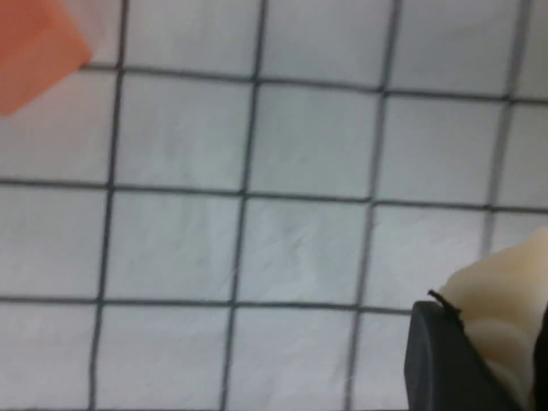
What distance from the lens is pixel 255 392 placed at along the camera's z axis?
0.185 m

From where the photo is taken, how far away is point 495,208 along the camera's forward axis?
186 millimetres

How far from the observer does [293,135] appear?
0.584 feet

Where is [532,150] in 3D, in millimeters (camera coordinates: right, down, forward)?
(93, -20, 184)

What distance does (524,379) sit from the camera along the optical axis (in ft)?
0.355

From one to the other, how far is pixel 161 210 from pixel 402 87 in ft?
0.306

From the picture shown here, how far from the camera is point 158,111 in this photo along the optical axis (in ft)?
0.573

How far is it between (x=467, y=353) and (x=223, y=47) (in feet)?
0.408

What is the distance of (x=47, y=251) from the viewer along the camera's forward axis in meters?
0.177

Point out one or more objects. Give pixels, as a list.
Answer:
- dumpling (506,285)

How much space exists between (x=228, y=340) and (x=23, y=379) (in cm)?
7.1

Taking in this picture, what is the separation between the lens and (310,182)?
0.180m

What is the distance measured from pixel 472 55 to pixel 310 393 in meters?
0.132

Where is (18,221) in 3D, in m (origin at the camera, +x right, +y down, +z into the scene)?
(-0.086, 0.005, 0.176)

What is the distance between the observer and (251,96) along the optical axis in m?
0.176
